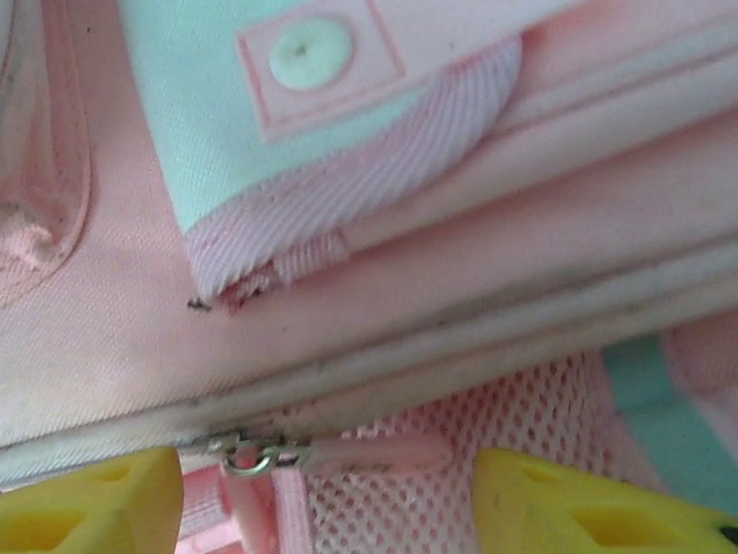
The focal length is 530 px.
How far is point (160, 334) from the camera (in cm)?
10.2
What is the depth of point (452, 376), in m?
0.097
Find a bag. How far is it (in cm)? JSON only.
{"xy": [61, 348], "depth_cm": 10.6}
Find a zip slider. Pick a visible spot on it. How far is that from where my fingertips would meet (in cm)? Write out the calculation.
Where the fingertips would meet: pixel (328, 476), depth ≈ 9.3 cm
Zip slider: pixel (251, 458), depth ≈ 9.8 cm
Ahead = object depth - fingertip depth = 9.8 - 9.3 = 0.5 cm
Right of the fingertips ≈ -1.4 cm
Down from the fingertips ≈ -0.2 cm
Distance = √(ahead² + right² + down²) = √(0.5² + (-1.4)² + (-0.2)²) = 1.5 cm
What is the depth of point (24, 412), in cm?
10.9
